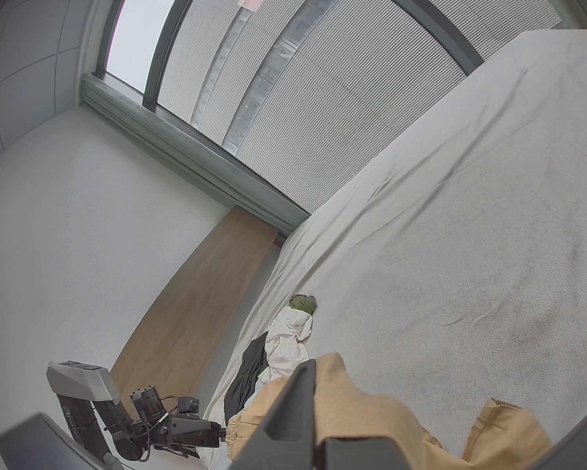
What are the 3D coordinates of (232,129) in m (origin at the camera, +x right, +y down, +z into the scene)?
(-0.435, -0.737, 1.331)

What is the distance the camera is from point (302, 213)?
1415mm

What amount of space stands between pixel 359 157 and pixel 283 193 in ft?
1.994

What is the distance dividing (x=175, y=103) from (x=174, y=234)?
101.5 centimetres

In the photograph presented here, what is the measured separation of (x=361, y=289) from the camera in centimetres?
40.2

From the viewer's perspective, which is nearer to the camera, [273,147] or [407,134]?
[407,134]

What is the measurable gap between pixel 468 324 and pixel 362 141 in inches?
45.67

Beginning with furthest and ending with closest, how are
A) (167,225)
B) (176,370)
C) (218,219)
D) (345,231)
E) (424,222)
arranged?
(218,219), (167,225), (176,370), (345,231), (424,222)

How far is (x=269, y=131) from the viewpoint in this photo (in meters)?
1.261

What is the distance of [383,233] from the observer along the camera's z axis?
458 millimetres

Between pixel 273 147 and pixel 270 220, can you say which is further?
pixel 270 220

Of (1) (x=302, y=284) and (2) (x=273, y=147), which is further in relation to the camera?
(2) (x=273, y=147)

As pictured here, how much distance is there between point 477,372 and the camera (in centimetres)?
12.4

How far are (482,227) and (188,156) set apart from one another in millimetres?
1578

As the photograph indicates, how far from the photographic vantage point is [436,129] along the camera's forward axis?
1.772 feet

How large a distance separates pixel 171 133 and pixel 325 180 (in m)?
1.129

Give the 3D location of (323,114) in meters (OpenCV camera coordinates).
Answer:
(0.162, -0.707, 1.091)

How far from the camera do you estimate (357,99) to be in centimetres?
97.7

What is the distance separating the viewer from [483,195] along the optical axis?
24.7 centimetres

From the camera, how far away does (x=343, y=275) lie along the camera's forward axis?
0.507 metres

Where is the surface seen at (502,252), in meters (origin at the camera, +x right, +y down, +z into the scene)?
(0.263, 0.015, 0.174)

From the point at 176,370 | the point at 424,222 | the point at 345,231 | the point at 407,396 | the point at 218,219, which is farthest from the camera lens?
the point at 218,219

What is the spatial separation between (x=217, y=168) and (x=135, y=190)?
0.613 metres
